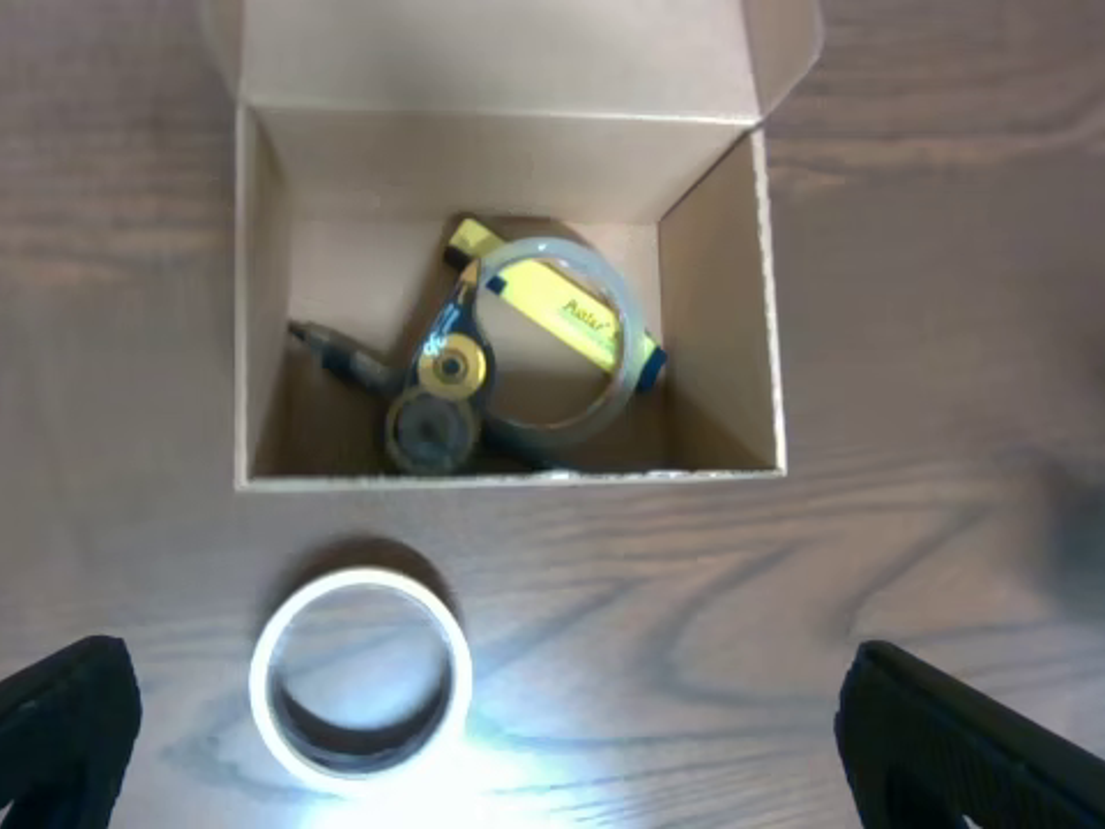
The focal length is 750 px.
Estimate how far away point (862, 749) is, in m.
0.090
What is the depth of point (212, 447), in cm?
33.6
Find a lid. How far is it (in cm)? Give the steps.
Location: (648, 58)
Edges: (242, 62), (813, 62)
Apparent span = 813 - 242 = 571 px
Physical span ≈ 19.8 cm
Distance = focal length * physical span / apparent span = 750 * 19.8 / 571 = 26.0 cm
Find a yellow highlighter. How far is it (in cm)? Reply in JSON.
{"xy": [539, 291], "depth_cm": 34.9}
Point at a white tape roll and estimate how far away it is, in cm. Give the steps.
Location: (341, 761)
Edges: (249, 681), (473, 681)
Apparent span = 473 - 249 = 224 px
Physical span ≈ 9.2 cm
Distance = focal length * physical span / apparent span = 750 * 9.2 / 224 = 30.8 cm
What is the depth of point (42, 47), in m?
0.346
